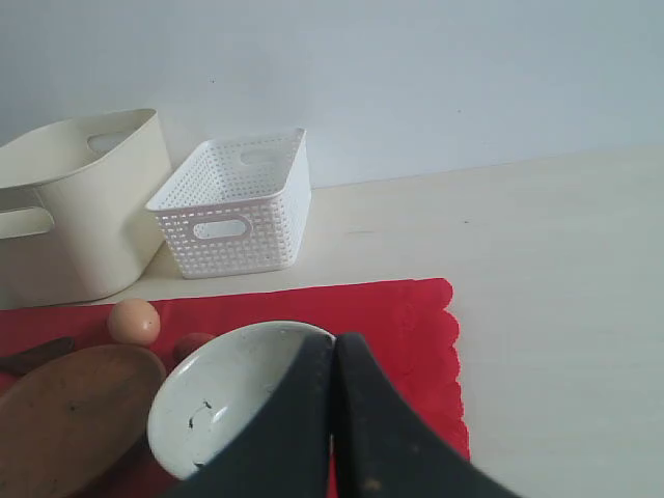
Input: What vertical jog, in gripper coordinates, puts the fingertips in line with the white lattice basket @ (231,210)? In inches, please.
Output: It's 3.3 inches down.
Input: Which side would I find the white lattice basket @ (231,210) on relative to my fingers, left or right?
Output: It's left for the white lattice basket @ (231,210).
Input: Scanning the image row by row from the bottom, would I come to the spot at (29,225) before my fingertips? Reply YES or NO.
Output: NO.
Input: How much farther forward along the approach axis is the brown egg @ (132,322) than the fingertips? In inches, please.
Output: Roughly 11.2 inches.
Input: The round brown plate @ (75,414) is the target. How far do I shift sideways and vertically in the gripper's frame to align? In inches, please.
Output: Shift 7.4 inches left and 7.6 inches down.
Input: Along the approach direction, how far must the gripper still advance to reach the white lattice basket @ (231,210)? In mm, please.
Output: 374 millimetres from the fingertips.
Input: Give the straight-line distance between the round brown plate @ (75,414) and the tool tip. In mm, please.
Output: Distance is 343 millimetres.
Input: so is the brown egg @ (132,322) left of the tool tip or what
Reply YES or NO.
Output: YES
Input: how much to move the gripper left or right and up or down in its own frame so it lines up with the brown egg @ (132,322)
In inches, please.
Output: It's 6.5 inches left and 6.1 inches down in the gripper's frame.
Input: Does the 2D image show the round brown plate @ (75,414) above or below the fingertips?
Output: The round brown plate @ (75,414) appears below the fingertips in the 2D image.
